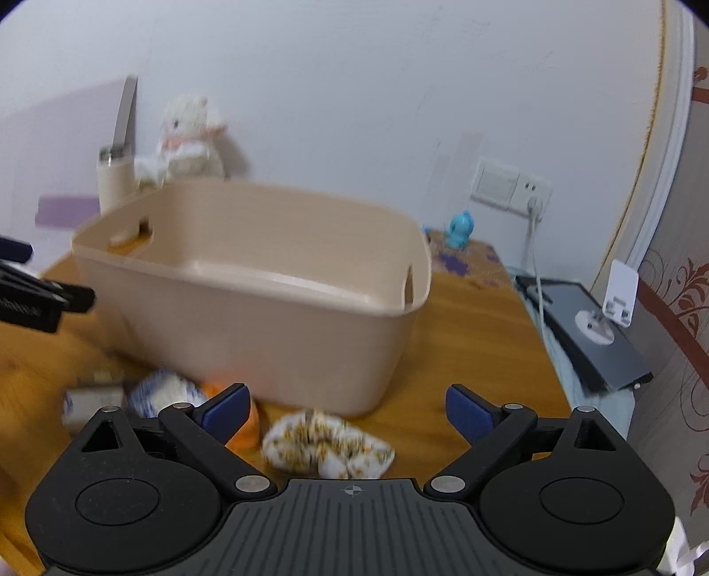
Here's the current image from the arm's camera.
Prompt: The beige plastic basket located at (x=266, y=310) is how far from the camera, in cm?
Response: 18.4 cm

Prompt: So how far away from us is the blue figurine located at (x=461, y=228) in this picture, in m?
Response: 0.571 m

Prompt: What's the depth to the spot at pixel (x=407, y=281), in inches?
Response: 12.1 in

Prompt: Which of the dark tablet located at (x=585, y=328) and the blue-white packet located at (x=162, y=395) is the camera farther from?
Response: The dark tablet

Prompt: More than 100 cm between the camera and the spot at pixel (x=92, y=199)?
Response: No

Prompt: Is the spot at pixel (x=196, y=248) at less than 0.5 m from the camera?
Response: Yes

